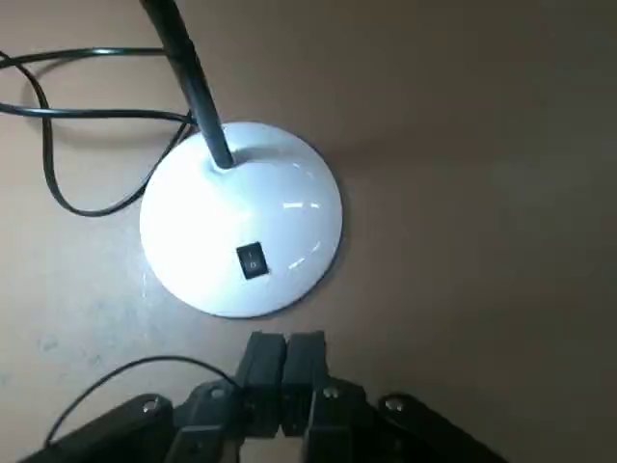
| switch (x, y) | column 253, row 261 |
